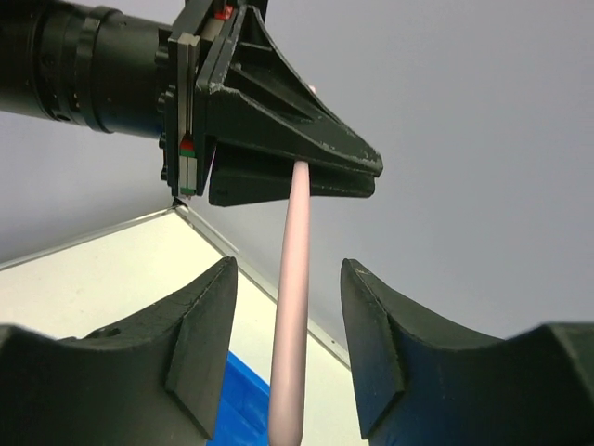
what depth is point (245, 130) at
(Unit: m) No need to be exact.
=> 0.15
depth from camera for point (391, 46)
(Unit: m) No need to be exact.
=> 0.44
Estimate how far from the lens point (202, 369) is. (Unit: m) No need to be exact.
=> 0.09
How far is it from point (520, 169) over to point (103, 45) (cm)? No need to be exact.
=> 41
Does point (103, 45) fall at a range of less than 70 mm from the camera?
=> No.
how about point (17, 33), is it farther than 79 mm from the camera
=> Yes.
